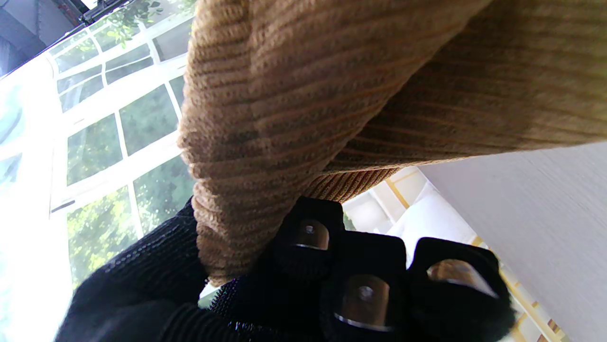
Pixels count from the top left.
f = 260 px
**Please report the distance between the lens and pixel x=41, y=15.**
282.3 centimeters

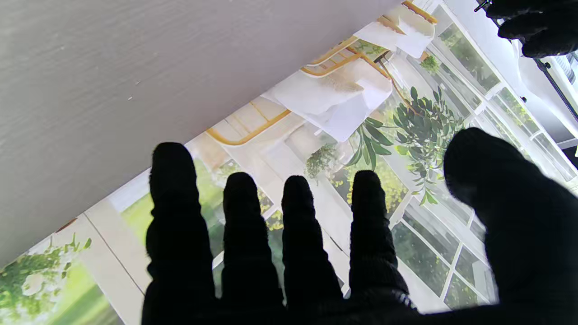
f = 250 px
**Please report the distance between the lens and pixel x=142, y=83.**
25.3 centimeters

